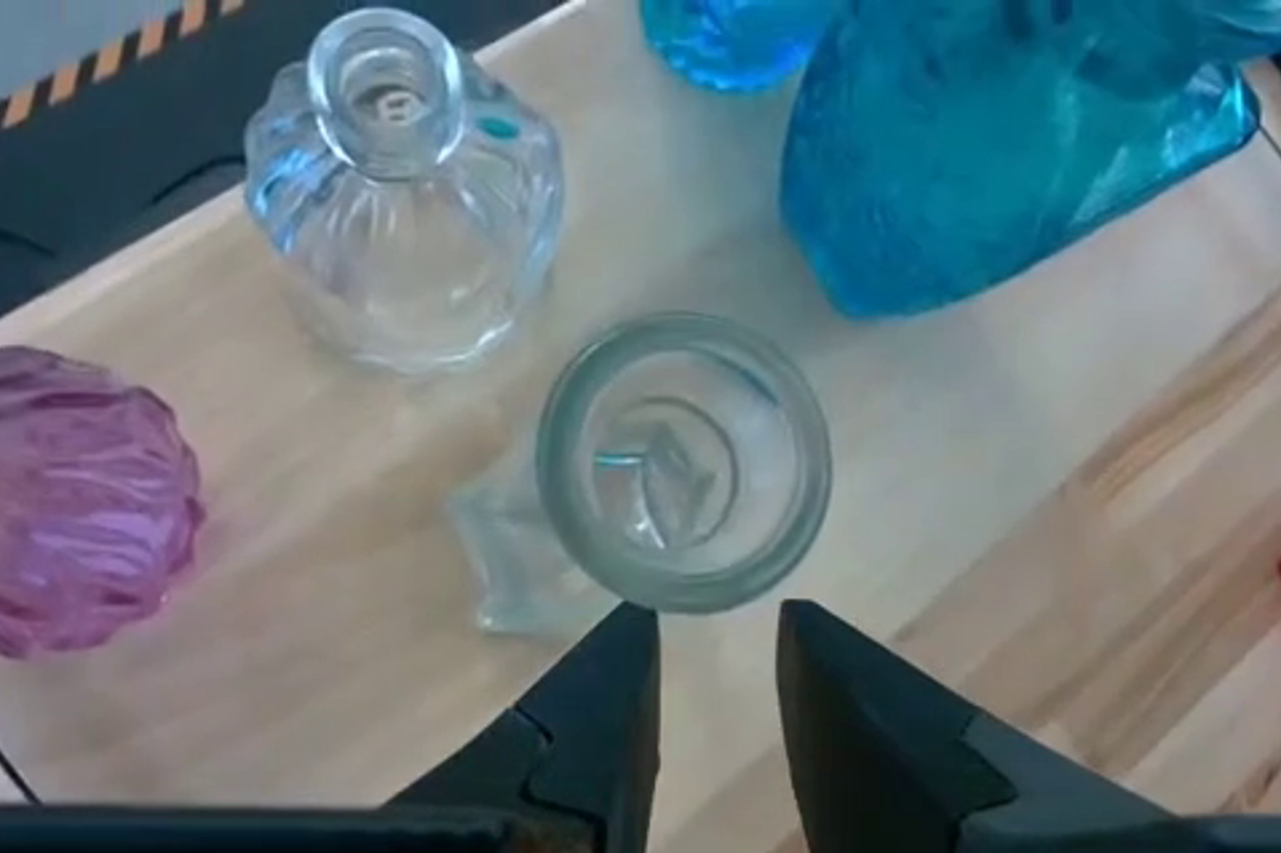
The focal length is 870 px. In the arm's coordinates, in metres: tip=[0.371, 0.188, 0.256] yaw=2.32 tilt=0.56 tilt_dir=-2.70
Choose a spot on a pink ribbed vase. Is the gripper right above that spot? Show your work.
Pink ribbed vase: at (20, 509)
Spot straight below the gripper: (606, 644)
Gap right in the picture: about -0.110 m
Gap up in the picture: about 0.021 m
Picture right, in the arm's axes = (cos(yaw), sin(yaw)) = (cos(2.32), sin(2.32)) = (-0.681, 0.732)
Picture up, in the arm's axes = (-sin(yaw), cos(yaw)) = (-0.732, -0.681)
Move = gap right * picture right + gap up * picture up = -0.110 * (-0.681, 0.732) + 0.021 * (-0.732, -0.681) = (0.060, -0.095) m
New position = tip + move = (0.371, 0.188) + (0.060, -0.095) = (0.431, 0.093) m
Length of the move = sqrt(0.060^2 + (-0.095)^2) = 0.112 m
Lined up (within 0.02 m)? 0.112 >= 0.02, so no
